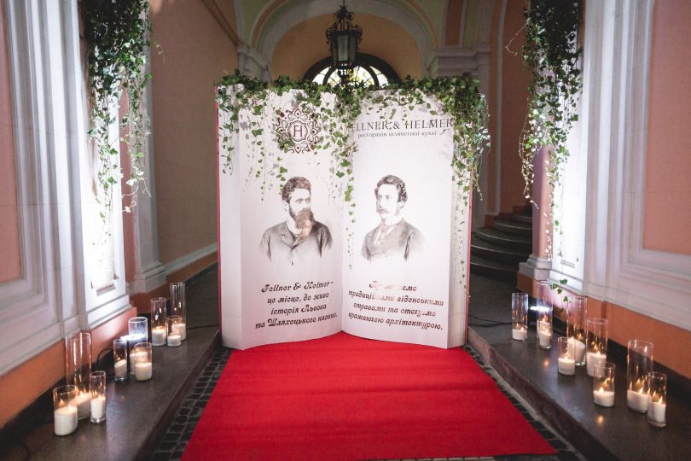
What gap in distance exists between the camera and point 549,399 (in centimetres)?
281

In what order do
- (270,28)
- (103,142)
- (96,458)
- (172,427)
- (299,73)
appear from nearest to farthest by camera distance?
(96,458) < (172,427) < (103,142) < (270,28) < (299,73)

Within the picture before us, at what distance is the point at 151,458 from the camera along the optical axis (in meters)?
2.43

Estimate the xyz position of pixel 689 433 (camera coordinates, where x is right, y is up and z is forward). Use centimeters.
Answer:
(178, -105, 237)

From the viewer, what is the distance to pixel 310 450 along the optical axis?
2.48 m

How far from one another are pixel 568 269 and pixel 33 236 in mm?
4134

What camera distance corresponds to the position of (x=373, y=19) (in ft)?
36.1

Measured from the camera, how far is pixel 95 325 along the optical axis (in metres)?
3.22

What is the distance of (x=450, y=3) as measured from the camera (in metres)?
8.83

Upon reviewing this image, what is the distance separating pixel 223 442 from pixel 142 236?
2703 millimetres

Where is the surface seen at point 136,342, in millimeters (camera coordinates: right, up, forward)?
(-1492, -799, 3270)

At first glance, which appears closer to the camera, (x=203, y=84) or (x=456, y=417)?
(x=456, y=417)

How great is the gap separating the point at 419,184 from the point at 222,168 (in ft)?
5.50

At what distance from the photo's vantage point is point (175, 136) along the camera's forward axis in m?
5.77

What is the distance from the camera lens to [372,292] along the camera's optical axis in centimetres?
420

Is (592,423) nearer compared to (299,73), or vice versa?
(592,423)

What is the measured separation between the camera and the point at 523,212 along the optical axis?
26.4ft

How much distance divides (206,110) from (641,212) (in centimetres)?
606

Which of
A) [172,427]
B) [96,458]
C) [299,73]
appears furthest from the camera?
[299,73]

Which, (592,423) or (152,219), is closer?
(592,423)

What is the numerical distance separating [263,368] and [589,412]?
226 cm

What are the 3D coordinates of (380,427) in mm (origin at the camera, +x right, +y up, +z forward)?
(210, -1167, 2725)

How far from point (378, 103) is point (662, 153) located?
6.99 ft
